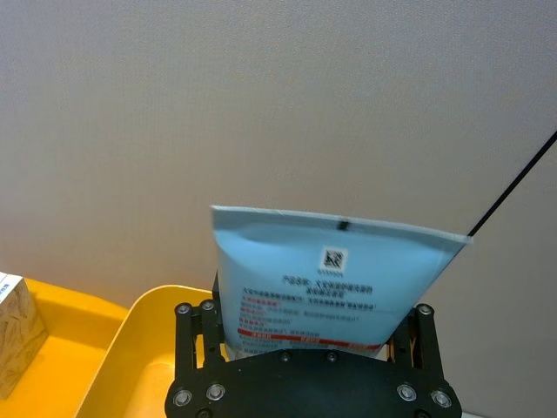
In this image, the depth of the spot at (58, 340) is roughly 34.6 cm.
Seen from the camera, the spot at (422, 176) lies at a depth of 22.0 cm.
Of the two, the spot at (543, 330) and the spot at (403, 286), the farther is the spot at (543, 330).
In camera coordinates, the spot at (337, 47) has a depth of 18.0 cm.
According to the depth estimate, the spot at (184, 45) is 19.0 cm from the camera.
